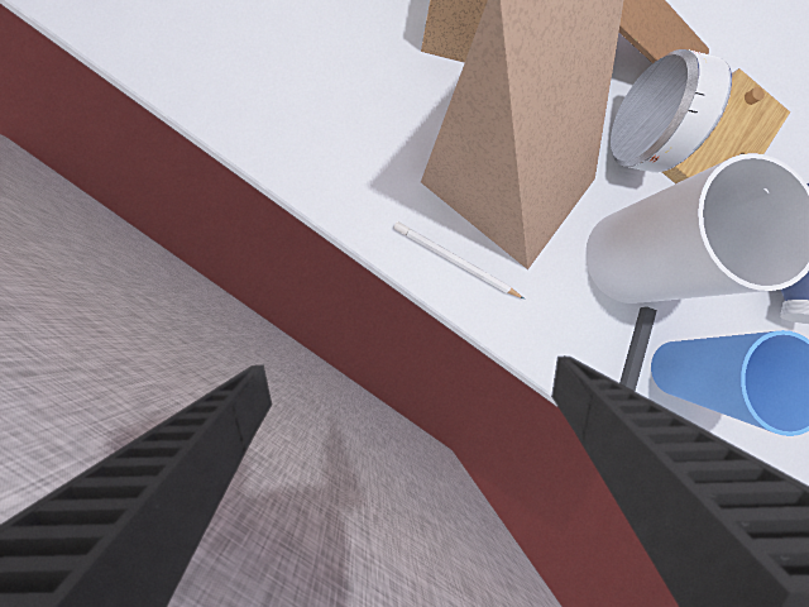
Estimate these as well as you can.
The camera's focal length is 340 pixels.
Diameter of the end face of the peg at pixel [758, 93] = 13 millimeters
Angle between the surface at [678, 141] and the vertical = 31°
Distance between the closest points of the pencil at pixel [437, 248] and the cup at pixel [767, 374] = 132 millimeters
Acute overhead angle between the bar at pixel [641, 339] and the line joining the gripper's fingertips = 69°
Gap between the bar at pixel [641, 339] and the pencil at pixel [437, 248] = 109 millimeters
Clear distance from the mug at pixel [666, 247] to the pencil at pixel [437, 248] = 69 millimeters
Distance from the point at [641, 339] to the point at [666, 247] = 107 millimeters
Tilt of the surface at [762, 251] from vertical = 0°
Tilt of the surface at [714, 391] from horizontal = 82°
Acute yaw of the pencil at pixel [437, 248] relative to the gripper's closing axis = 31°
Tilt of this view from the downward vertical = 8°
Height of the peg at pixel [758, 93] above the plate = 7 millimeters
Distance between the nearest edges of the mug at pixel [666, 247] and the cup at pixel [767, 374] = 32 millimeters
